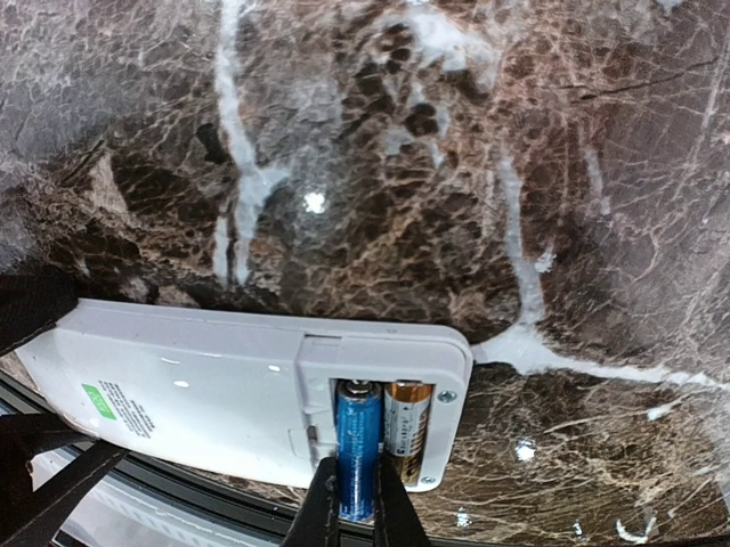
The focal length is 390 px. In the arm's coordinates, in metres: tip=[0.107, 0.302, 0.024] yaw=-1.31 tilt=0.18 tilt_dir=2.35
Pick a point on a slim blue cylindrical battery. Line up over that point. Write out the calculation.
Slim blue cylindrical battery: at (358, 398)
Spot straight below the gripper: (355, 472)
Gap right in the picture ≈ 0.001 m
Gap up in the picture ≈ 0.030 m
Picture right, in the arm's axes = (cos(yaw), sin(yaw)) = (cos(-1.31), sin(-1.31)) = (0.258, -0.966)
Picture up, in the arm's axes = (-sin(yaw), cos(yaw)) = (0.966, 0.258)
Move = gap right × picture right + gap up × picture up = 0.001 × (0.258, -0.966) + 0.030 × (0.966, 0.258) = (0.029, 0.007) m
New position = tip + move = (0.107, 0.302) + (0.029, 0.007) = (0.136, 0.309) m
Length of the move = √(0.029² + 0.007²) = 0.030 m
Lined up to begin with (within 0.02 m)? 0.030 ≥ 0.02, so no
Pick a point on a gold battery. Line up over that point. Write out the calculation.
Gold battery: at (406, 398)
Spot straight below the gripper: (355, 472)
Gap right in the picture ≈ 0.011 m
Gap up in the picture ≈ 0.032 m
Picture right, in the arm's axes = (cos(yaw), sin(yaw)) = (cos(-1.31), sin(-1.31)) = (0.258, -0.966)
Picture up, in the arm's axes = (-sin(yaw), cos(yaw)) = (0.966, 0.258)
Move = gap right × picture right + gap up × picture up = 0.011 × (0.258, -0.966) + 0.032 × (0.966, 0.258) = (0.034, -0.002) m
New position = tip + move = (0.107, 0.302) + (0.034, -0.002) = (0.141, 0.300) m
Length of the move = √(0.034² + (-0.002)²) = 0.034 m
Lined up to begin with (within 0.02 m)? 0.034 ≥ 0.02, so no
